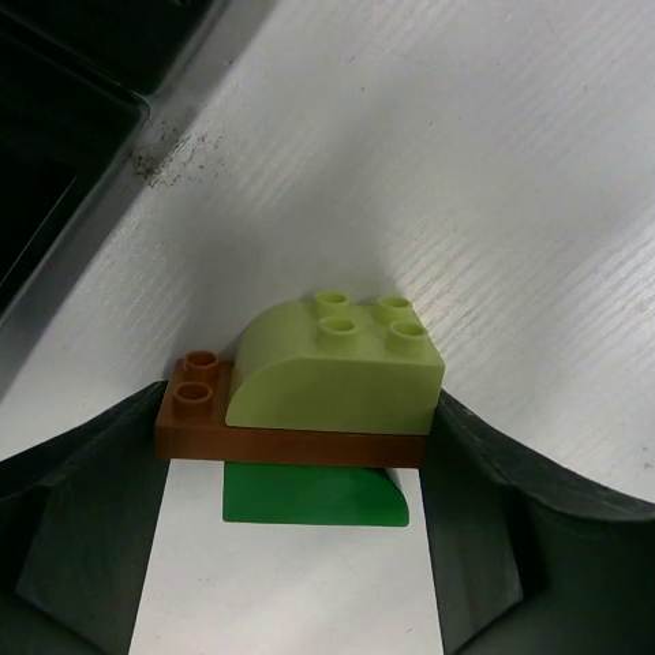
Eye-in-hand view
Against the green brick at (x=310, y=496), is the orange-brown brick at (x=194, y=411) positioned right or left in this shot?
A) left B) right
A) left
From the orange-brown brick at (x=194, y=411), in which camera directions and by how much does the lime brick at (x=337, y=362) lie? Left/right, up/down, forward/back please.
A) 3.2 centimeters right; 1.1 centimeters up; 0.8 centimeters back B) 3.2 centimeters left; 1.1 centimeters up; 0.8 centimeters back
A) 3.2 centimeters right; 1.1 centimeters up; 0.8 centimeters back
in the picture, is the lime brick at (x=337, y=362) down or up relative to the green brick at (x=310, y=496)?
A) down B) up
B) up
